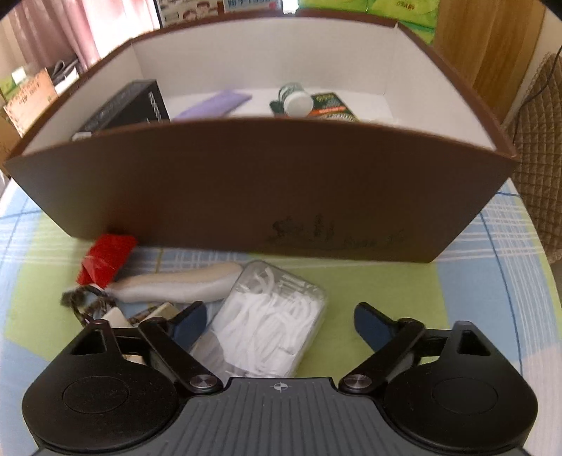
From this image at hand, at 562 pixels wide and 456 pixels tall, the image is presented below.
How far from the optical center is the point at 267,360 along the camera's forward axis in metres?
0.135

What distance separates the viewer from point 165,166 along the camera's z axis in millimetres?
117

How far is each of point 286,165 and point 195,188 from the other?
0.051m

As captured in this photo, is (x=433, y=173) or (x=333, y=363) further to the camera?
(x=333, y=363)

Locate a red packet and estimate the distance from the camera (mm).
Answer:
(105, 258), 166 mm

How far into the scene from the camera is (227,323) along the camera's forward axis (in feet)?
0.478

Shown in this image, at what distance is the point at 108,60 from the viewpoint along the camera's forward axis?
8.01 inches

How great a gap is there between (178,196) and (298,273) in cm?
9.8

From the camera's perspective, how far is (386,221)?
0.461 feet

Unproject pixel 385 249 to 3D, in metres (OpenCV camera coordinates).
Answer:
(0.072, 0.005, 0.170)

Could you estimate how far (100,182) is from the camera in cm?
12.8

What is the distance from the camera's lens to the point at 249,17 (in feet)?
0.715

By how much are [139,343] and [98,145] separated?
9.7cm

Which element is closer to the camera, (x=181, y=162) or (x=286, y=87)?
(x=181, y=162)

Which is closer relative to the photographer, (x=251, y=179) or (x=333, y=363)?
(x=251, y=179)

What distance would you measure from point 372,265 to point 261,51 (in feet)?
0.910

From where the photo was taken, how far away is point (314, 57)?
0.261 m

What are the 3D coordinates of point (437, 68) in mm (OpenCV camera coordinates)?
(125, -138, 146)
